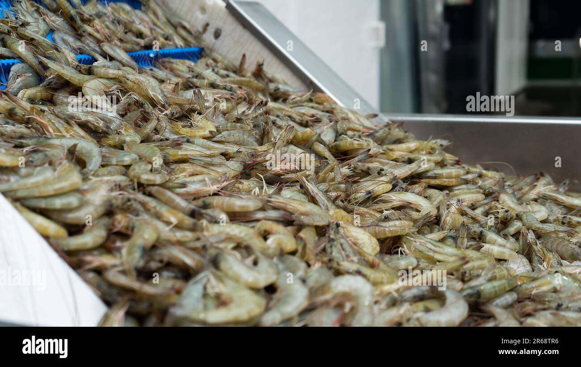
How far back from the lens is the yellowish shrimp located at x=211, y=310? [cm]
81.6 cm or so.
